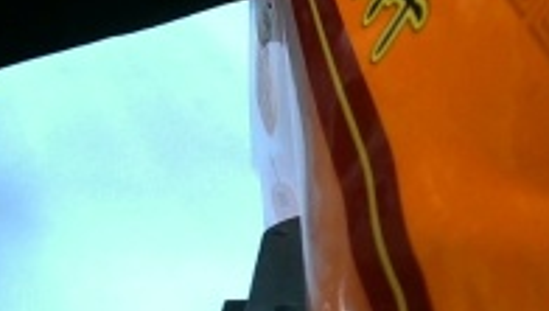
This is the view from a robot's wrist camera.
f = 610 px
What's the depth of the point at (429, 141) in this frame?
Approximately 6.2 cm.
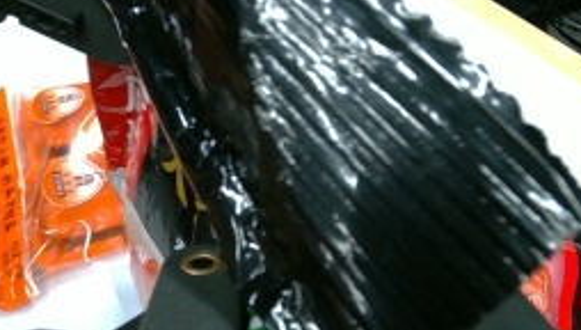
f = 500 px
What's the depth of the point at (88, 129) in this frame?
Approximately 31.1 cm.
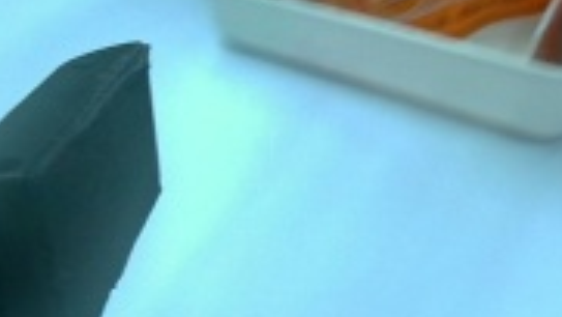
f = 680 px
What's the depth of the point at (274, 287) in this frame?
Approximately 29.0 cm.
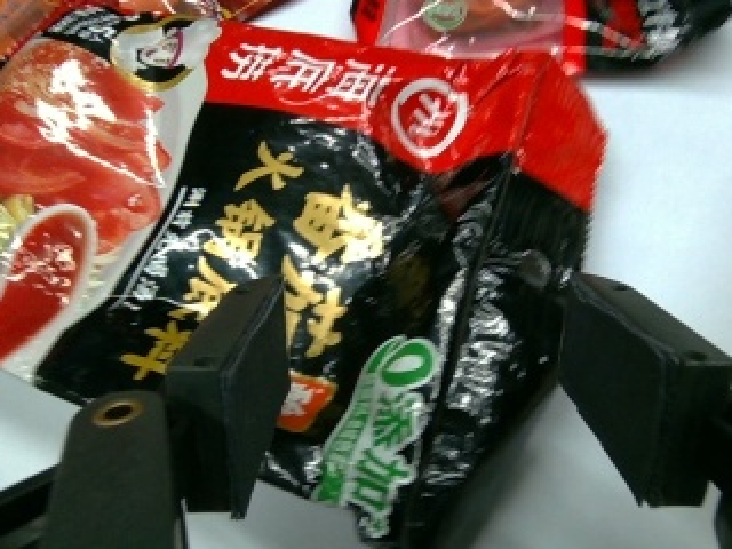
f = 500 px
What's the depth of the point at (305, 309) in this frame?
Approximately 13.0 cm.
